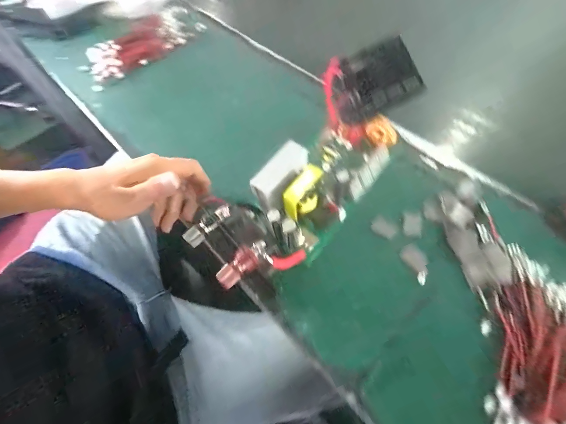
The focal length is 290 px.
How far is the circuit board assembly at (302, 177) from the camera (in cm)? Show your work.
Opposite edges: (410, 54), (215, 277)
Physical size ≈ 32.6 cm
Size in pixels = √((410 − 215)² + (277 − 54)²) = 296 px
Depth = focal length × physical size / size in pixels = 290 × 32.6 / 296 = 31.9 cm
